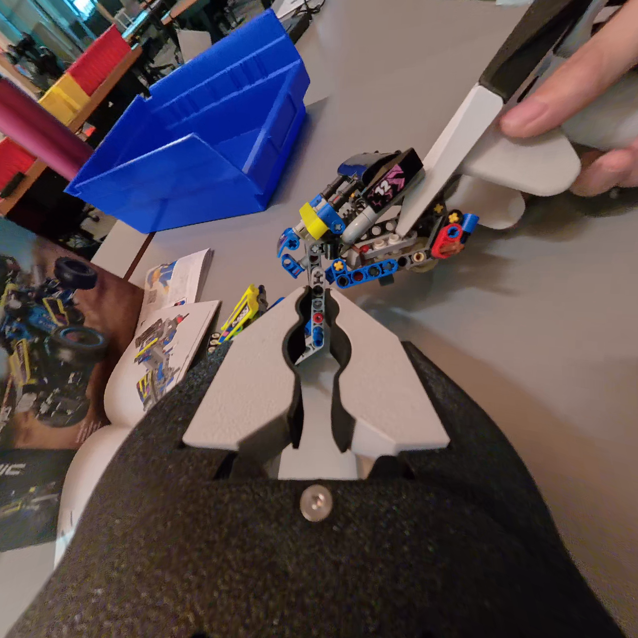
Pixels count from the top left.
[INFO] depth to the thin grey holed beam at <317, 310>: 140mm
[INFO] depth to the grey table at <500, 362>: 151mm
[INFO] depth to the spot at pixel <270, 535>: 46mm
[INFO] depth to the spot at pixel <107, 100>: 1517mm
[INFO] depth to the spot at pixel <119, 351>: 299mm
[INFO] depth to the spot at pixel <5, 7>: 3883mm
